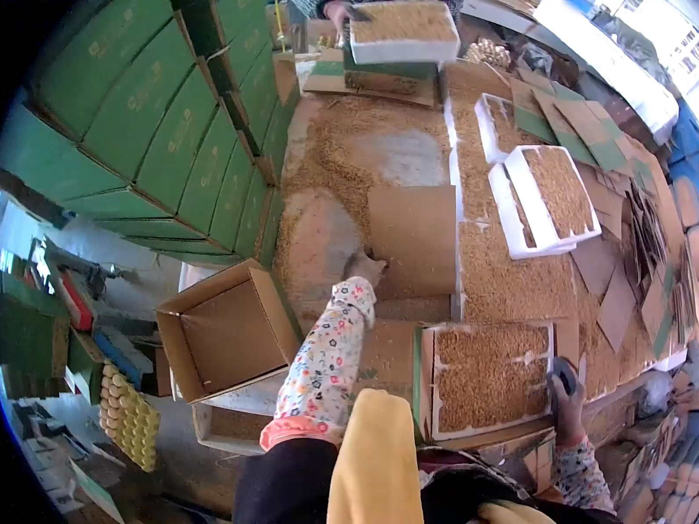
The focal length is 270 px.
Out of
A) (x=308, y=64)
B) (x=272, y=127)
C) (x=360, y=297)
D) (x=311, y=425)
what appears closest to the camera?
(x=311, y=425)

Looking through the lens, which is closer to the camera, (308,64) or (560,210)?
(560,210)

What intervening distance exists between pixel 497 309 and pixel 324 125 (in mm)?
690

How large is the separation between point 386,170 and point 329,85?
0.384 meters

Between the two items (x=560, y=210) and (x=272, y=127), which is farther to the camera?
(x=272, y=127)

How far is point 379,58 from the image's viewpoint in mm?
512

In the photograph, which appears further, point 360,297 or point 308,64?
point 308,64

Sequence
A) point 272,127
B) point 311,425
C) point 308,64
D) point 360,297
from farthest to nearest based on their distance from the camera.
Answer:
point 308,64, point 272,127, point 360,297, point 311,425

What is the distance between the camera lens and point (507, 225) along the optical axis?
54.8 centimetres

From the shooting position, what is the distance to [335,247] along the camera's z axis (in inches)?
25.20

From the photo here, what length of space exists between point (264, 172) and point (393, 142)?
383 mm

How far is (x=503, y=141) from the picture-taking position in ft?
1.830

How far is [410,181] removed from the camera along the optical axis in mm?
675

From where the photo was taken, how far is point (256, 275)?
1.669 feet

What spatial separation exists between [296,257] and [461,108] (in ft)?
2.162

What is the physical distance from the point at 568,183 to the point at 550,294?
284 mm

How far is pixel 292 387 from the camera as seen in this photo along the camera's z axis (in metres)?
0.270

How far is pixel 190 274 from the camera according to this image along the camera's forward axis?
2.063 ft

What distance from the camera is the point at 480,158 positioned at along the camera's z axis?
2.048 ft

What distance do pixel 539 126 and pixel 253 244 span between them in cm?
81.4

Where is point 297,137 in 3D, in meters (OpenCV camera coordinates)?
(-0.163, -0.364, 0.723)

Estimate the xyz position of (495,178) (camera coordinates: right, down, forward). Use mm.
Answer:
(356, -212, 571)

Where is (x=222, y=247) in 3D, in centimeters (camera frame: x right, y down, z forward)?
(-22.4, -2.6, 43.3)
